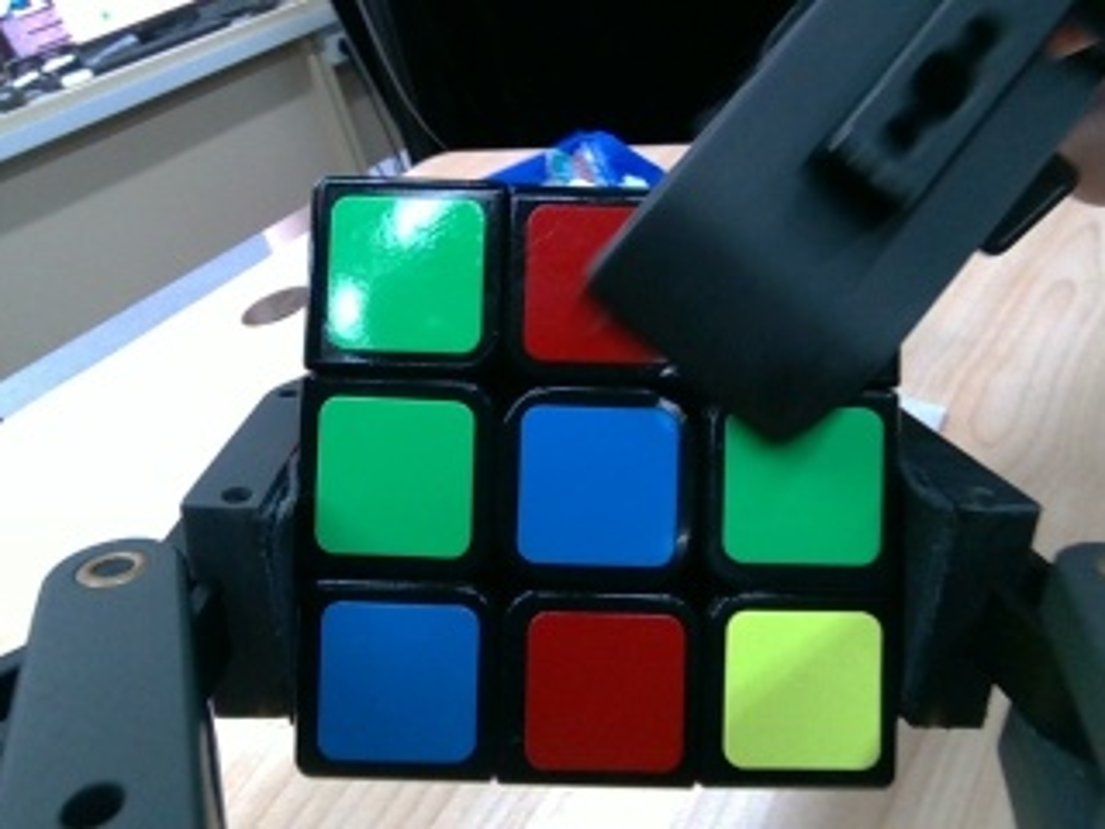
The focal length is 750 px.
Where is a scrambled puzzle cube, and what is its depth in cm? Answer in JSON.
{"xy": [599, 571], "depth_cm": 7.2}
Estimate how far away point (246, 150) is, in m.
1.699
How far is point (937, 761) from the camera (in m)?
0.162
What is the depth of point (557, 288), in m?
0.074
